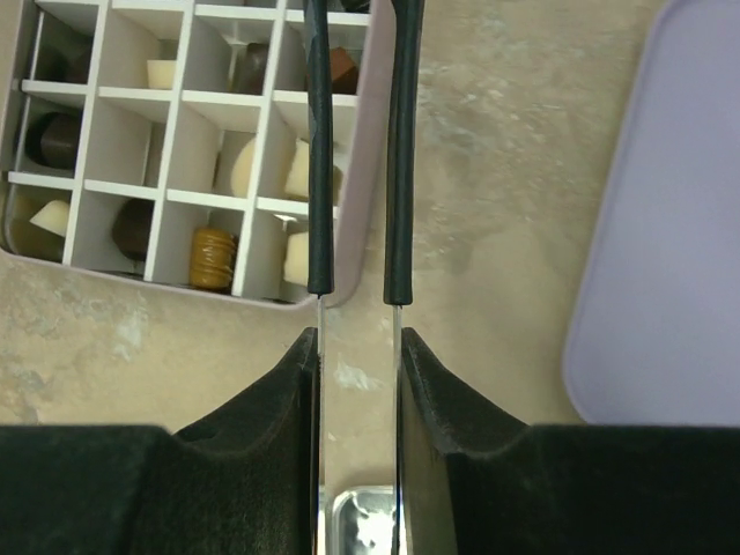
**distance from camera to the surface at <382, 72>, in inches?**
9.2 in.

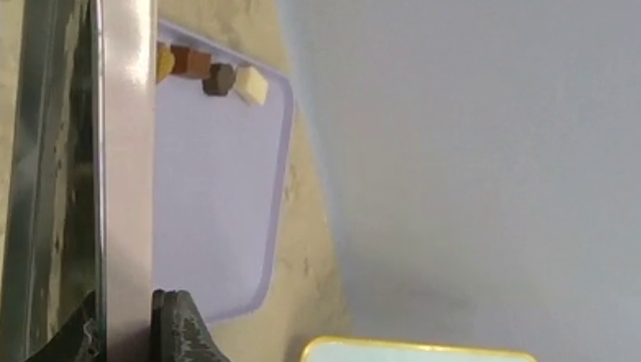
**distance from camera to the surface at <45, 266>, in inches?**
6.7 in.

